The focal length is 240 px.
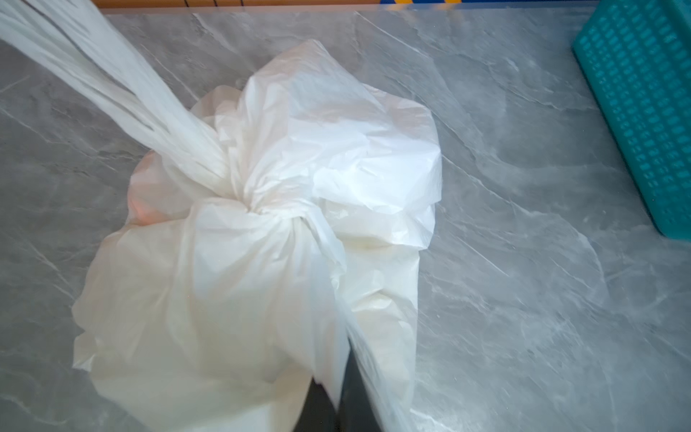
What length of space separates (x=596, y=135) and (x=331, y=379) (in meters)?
0.449

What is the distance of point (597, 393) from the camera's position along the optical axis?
9.34 inches

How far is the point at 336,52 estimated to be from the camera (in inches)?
12.34

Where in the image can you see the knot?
(269, 208)

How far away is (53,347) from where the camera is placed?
20.5cm

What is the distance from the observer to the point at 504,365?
0.772 feet

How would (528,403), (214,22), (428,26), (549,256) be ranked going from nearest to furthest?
(528,403), (549,256), (214,22), (428,26)

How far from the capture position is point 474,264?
10.20 inches

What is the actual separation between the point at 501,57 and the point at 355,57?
0.690ft

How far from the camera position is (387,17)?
0.339 meters

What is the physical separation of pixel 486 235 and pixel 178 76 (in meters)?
0.390

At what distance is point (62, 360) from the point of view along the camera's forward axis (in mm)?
203

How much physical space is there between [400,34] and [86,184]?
0.403 meters

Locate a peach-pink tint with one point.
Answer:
(140, 209)

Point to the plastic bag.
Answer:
(261, 299)

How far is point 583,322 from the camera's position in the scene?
0.254 m

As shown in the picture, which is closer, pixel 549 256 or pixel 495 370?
pixel 495 370

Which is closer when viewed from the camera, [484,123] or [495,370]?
[495,370]

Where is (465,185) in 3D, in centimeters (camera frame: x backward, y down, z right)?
(-28.2, -2.8, 15.0)

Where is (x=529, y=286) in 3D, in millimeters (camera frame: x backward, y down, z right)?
(-258, 75, 206)
